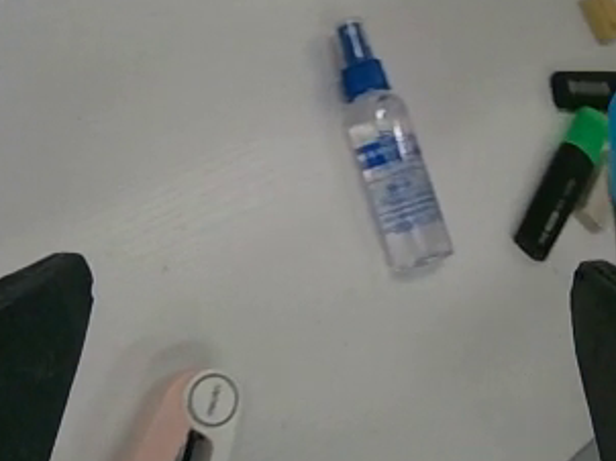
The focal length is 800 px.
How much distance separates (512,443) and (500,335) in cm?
5.7

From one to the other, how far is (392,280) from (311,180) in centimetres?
6.6

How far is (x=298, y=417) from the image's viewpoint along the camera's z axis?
37.2 centimetres

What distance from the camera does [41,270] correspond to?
0.448ft

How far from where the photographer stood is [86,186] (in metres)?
0.35

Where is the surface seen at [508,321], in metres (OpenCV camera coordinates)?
(0.111, 0.050, 0.439)

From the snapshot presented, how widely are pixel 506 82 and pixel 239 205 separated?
19.4cm

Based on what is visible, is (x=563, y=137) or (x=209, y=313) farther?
(x=563, y=137)

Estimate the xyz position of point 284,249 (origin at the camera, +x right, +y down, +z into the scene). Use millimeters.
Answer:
(-11, 9, 383)

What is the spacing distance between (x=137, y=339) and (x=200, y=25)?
151 mm

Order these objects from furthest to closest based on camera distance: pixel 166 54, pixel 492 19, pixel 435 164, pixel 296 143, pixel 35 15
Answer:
pixel 492 19, pixel 435 164, pixel 296 143, pixel 166 54, pixel 35 15

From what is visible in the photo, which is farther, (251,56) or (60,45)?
(251,56)

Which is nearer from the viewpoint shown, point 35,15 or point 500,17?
point 35,15

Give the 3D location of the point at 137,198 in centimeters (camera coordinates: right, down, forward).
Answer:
(-7.4, -1.4, 35.5)

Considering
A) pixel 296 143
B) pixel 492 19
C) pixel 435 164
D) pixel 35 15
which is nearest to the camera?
pixel 35 15

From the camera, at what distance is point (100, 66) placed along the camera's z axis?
0.36 meters

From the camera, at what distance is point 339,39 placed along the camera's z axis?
402 mm

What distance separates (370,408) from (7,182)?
7.67 inches

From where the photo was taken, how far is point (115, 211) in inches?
13.76

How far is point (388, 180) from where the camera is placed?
1.295 feet

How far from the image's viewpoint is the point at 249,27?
0.40 m

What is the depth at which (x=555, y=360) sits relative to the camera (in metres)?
0.45

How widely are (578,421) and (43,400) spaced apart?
0.38 meters
